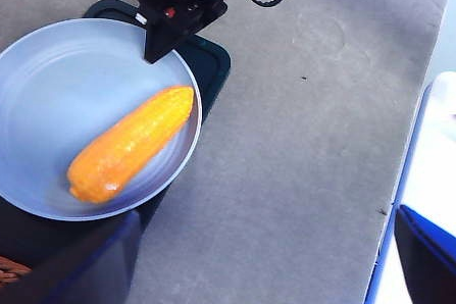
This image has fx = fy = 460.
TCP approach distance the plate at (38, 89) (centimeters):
32.4
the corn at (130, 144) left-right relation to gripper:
left
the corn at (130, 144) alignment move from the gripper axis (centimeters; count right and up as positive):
(-12.1, -9.9)
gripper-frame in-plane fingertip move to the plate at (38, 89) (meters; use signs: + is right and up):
(-0.224, -0.069)
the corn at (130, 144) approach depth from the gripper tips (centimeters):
26.1
